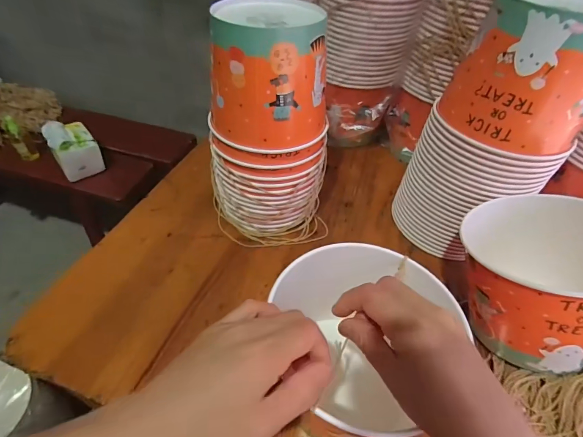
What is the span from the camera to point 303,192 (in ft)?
1.572

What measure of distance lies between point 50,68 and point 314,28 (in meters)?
1.269

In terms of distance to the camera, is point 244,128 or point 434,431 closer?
point 434,431

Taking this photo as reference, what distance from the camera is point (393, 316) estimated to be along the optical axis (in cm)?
22.7

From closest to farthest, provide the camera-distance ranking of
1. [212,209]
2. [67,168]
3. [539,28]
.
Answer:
[539,28]
[212,209]
[67,168]

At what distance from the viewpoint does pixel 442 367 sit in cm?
20.7

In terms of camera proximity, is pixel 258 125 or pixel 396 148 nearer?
pixel 258 125

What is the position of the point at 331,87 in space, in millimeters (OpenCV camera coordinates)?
(70, -235, 596)

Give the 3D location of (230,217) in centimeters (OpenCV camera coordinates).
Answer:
(-9.3, -0.2, 50.8)

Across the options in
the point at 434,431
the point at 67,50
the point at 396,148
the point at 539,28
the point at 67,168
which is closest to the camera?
the point at 434,431

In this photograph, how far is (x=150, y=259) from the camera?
460 mm

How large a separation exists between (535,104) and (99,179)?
95.7 cm

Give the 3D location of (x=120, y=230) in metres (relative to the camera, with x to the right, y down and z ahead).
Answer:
(-0.251, 0.016, 0.486)

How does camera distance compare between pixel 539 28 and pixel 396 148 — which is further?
pixel 396 148

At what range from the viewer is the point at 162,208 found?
531 mm

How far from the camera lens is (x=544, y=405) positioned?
0.348 meters

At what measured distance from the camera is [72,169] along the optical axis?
81.5cm

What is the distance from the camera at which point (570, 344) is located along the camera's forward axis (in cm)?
32.1

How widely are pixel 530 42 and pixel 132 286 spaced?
0.509 meters

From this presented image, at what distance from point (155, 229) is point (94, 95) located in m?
1.025

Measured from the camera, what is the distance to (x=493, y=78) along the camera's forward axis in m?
0.350

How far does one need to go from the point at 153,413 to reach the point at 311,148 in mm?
336

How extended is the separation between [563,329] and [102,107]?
150.1cm
